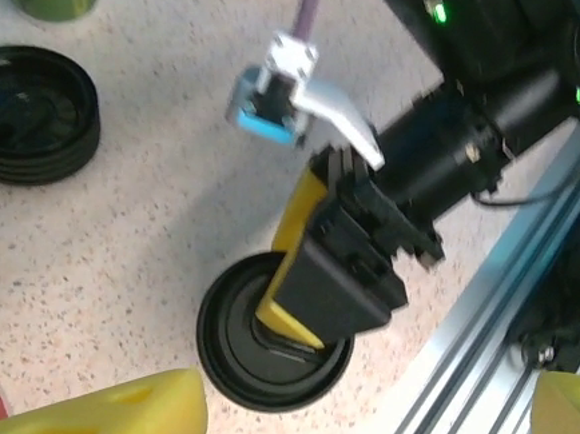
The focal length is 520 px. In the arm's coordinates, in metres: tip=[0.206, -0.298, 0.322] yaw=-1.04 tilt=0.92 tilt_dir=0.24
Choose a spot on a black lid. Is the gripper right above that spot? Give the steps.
Black lid: at (247, 359)
Going straight down, the gripper lands at: (214, 415)
Offset right in the picture: about 0.004 m
Offset up in the picture: about 0.027 m
Picture right, in the arm's axes = (cos(yaw), sin(yaw)) = (cos(-1.04), sin(-1.04)) = (0.506, -0.862)
Picture up, in the arm's axes = (-sin(yaw), cos(yaw)) = (0.862, 0.506)
Move = offset right * picture right + offset up * picture up = 0.004 * (0.506, -0.862) + 0.027 * (0.862, 0.506) = (0.025, 0.010) m
Target = tip + move = (0.206, -0.298) + (0.025, 0.010) = (0.231, -0.288) m
Distance to move = sqrt(0.025^2 + 0.010^2) = 0.027 m
Lined up (within 0.02 m)? 0.027 >= 0.02, so no
